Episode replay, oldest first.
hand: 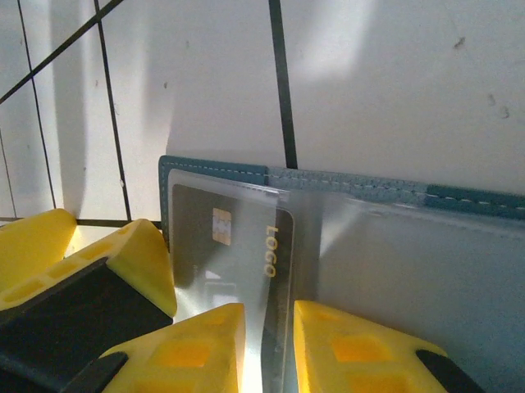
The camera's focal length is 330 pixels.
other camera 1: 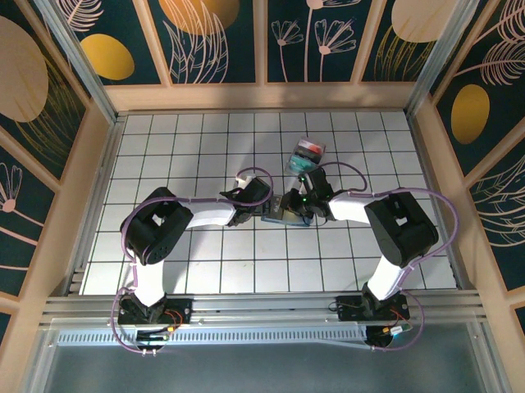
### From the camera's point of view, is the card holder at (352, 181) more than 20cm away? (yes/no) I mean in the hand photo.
no

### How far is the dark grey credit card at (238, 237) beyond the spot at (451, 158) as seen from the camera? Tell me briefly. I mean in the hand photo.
Something like 4.3cm.

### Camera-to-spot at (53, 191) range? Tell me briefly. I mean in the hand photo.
It's about 22.2cm away.

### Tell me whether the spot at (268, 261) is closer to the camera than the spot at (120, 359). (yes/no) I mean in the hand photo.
no

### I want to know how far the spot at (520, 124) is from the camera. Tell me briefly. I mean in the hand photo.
The spot at (520, 124) sits about 6.2cm away.

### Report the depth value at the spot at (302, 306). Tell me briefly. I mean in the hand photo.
That's 8.4cm.

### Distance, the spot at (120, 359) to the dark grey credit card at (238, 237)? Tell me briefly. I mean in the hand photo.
It comes to 5.7cm.

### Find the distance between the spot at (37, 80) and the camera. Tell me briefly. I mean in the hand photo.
I'd say 21.0cm.

